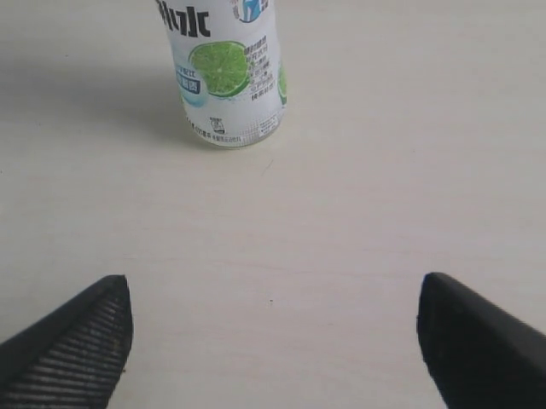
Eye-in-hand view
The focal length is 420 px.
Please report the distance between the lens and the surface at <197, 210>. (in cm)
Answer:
26.4 centimetres.
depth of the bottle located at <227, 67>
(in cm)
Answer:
22.6 centimetres.
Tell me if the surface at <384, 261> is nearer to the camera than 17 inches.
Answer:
Yes.
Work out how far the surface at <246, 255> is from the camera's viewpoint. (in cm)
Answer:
24.6 centimetres.
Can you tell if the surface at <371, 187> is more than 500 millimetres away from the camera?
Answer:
No.
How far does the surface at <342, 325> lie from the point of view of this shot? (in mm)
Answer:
224 millimetres.
